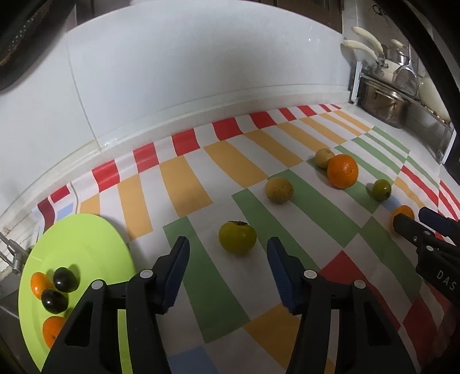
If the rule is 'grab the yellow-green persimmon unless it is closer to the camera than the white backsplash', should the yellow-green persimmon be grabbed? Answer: no
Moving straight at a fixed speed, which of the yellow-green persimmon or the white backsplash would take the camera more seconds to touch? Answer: the white backsplash
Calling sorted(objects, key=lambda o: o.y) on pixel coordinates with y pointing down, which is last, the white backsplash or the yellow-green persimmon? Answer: the yellow-green persimmon
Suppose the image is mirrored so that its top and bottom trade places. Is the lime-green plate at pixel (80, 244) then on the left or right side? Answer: left
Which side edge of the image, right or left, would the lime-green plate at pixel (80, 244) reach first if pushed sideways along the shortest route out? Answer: left
